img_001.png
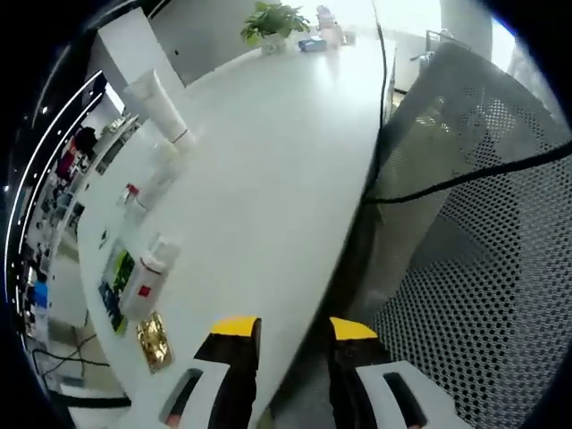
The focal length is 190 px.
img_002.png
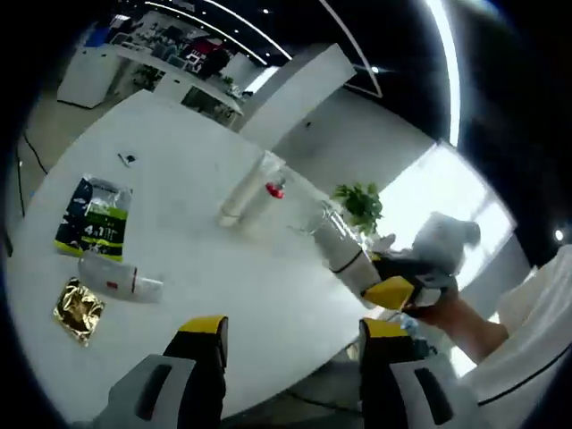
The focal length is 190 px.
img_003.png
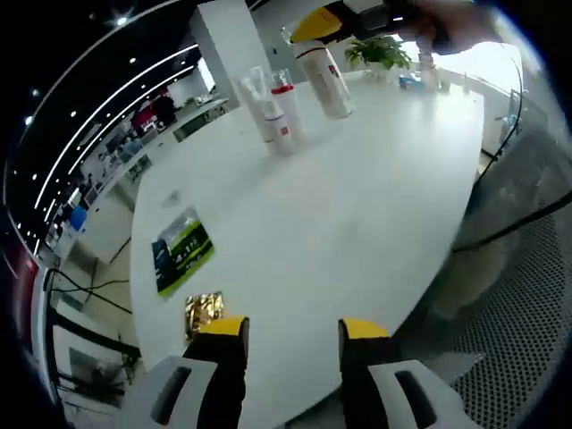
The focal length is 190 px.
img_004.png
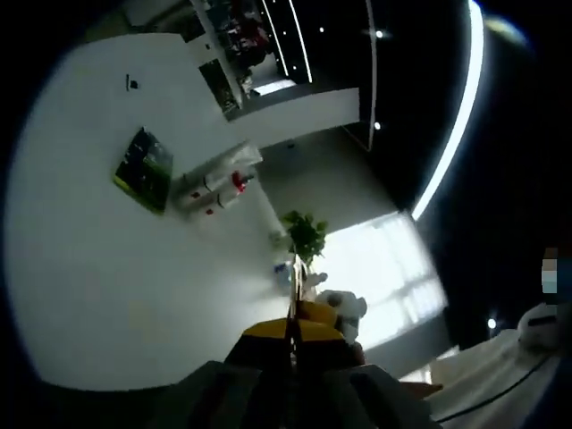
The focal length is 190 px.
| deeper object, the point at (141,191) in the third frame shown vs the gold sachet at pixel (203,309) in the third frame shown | The point at (141,191) in the third frame shown. |
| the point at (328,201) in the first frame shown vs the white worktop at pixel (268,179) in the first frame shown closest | The point at (328,201) in the first frame shown. |
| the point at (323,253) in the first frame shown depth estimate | 15.6 centimetres. |
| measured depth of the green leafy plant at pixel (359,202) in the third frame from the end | 112.0 centimetres. |
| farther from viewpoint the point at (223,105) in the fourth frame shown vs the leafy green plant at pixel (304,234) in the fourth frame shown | The point at (223,105) in the fourth frame shown. |
